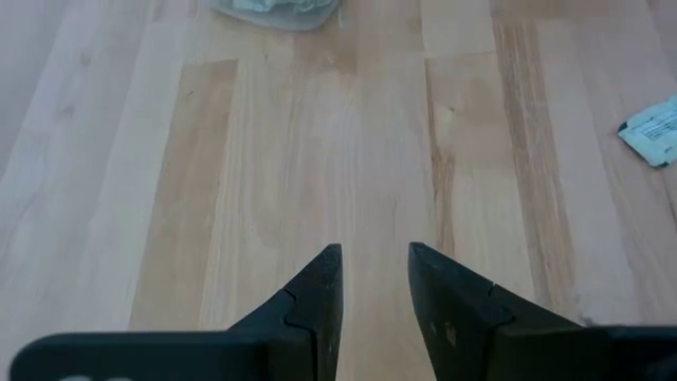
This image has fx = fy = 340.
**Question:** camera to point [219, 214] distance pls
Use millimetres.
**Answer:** 223 mm

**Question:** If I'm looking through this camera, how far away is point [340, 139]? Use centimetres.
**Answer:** 22.6 cm

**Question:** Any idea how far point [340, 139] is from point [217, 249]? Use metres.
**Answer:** 0.105 m

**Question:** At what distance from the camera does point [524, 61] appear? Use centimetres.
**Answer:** 22.1 cm

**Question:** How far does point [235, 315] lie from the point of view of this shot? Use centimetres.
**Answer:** 19.9 cm

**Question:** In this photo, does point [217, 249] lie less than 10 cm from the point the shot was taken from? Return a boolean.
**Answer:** false

